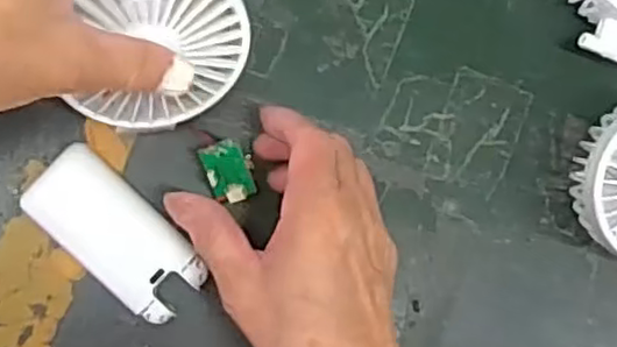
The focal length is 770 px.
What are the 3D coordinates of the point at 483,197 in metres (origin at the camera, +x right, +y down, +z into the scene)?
(0.095, 0.013, 0.423)

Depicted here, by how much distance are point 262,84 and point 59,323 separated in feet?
0.524

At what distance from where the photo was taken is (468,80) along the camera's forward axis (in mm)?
425

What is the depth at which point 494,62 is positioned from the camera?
429 millimetres

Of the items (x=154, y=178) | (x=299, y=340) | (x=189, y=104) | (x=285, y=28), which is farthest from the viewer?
(x=154, y=178)

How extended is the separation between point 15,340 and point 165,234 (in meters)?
0.092

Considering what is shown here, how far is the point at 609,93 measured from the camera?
438mm

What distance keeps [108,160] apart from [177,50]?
8.6 centimetres

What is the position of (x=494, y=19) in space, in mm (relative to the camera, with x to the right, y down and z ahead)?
(101, -84, 430)

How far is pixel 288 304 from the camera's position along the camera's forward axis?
1.034ft

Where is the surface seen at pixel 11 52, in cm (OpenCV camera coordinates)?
(-10.5, -4.3, 26.7)

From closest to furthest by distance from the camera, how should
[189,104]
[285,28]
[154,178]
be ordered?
[189,104], [285,28], [154,178]

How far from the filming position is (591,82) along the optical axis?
0.438 metres

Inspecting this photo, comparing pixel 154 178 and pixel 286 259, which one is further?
pixel 154 178

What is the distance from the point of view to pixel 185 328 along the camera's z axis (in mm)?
388

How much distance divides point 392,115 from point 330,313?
5.46 inches

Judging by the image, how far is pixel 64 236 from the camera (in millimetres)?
366

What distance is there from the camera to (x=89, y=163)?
36.3cm

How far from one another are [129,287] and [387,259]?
0.415 ft

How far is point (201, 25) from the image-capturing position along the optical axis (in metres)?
0.323

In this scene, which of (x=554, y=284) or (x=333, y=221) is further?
(x=554, y=284)

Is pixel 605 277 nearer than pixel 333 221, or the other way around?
pixel 333 221

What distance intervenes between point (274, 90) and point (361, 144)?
2.15 inches
